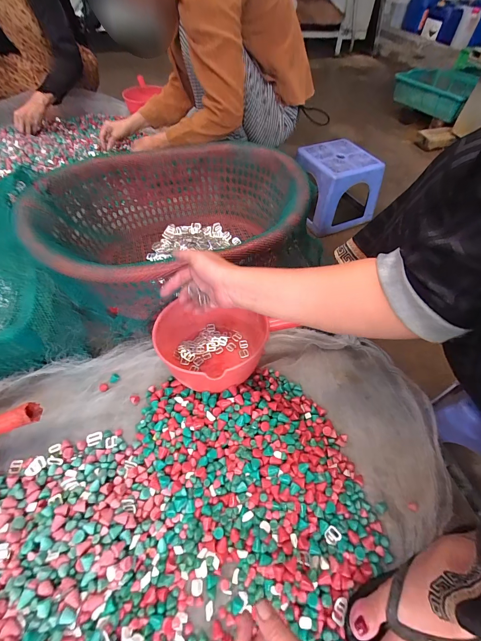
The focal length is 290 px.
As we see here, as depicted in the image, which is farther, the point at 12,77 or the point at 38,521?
the point at 12,77

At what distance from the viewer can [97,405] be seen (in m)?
0.52

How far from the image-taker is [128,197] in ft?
2.37

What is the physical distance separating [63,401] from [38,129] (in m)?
1.04

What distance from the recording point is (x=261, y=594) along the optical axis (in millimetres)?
388

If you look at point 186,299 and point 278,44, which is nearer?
point 186,299

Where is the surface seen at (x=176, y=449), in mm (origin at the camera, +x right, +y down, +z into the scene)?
(-95, 195, 465)

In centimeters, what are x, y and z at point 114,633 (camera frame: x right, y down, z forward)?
(-14.1, 35.2, 36.0)

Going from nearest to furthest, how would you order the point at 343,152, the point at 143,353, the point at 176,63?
1. the point at 143,353
2. the point at 176,63
3. the point at 343,152

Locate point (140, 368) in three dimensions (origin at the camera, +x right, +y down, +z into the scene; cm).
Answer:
(-18.4, 8.8, 56.4)

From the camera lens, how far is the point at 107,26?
2.865ft

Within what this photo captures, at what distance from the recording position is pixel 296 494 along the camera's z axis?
1.436ft

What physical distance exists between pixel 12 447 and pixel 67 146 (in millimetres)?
959

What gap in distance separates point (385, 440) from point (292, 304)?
31.8 centimetres

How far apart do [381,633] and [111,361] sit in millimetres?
535

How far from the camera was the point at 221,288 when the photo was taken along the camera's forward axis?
0.37 m

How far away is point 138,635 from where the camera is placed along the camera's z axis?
0.36 meters

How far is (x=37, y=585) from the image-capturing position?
14.02 inches

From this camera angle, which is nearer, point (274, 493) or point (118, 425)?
point (274, 493)

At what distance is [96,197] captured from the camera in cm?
67.5

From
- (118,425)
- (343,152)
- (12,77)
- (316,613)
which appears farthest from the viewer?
(12,77)

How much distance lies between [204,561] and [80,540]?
159 millimetres

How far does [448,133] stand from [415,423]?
5.116ft
